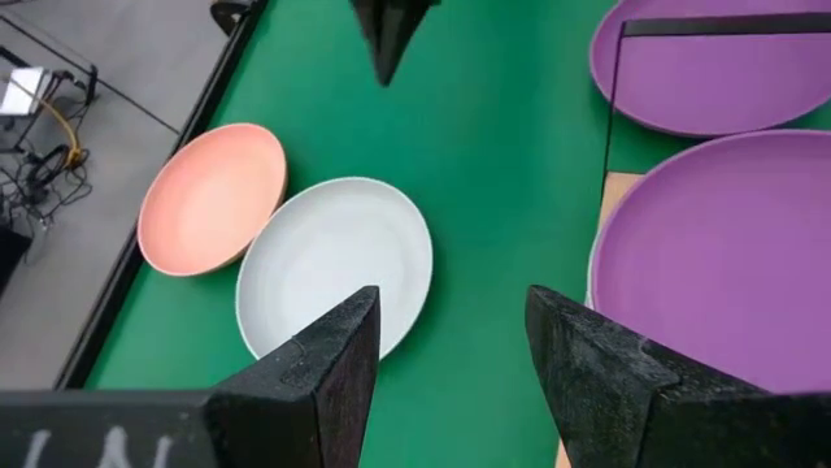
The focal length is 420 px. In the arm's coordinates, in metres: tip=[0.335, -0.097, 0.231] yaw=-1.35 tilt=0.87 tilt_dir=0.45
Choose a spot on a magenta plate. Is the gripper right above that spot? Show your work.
Magenta plate: pixel (710, 261)
Where the gripper would land: (516, 407)
Error right in the image ≈ 0.130 m
Error up in the image ≈ 0.073 m
Image right, in the arm's axes = (cos(yaw), sin(yaw)) = (cos(-1.35), sin(-1.35)) = (0.219, -0.976)
Image up, in the arm's axes = (-sin(yaw), cos(yaw)) = (0.976, 0.219)
Move = error right × image right + error up × image up = 0.130 × (0.219, -0.976) + 0.073 × (0.976, 0.219) = (0.100, -0.111) m
New position = tip + move = (0.335, -0.097) + (0.100, -0.111) = (0.435, -0.208) m
Distance to move = √(0.100² + (-0.111)²) = 0.149 m
Lined up (within 0.02 m)? 0.149 ≥ 0.02, so no
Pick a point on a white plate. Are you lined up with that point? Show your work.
White plate: pixel (342, 241)
Where the gripper would land: (516, 407)
Error right in the image ≈ -0.150 m
Error up in the image ≈ 0.157 m
Image right, in the arm's axes = (cos(yaw), sin(yaw)) = (cos(-1.35), sin(-1.35)) = (0.219, -0.976)
Image up, in the arm's axes = (-sin(yaw), cos(yaw)) = (0.976, 0.219)
Move = error right × image right + error up × image up = -0.150 × (0.219, -0.976) + 0.157 × (0.976, 0.219) = (0.120, 0.181) m
New position = tip + move = (0.335, -0.097) + (0.120, 0.181) = (0.455, 0.084) m
Distance to move = √(0.120² + 0.181²) = 0.217 m
Lined up (within 0.02 m)? 0.217 ≥ 0.02, so no
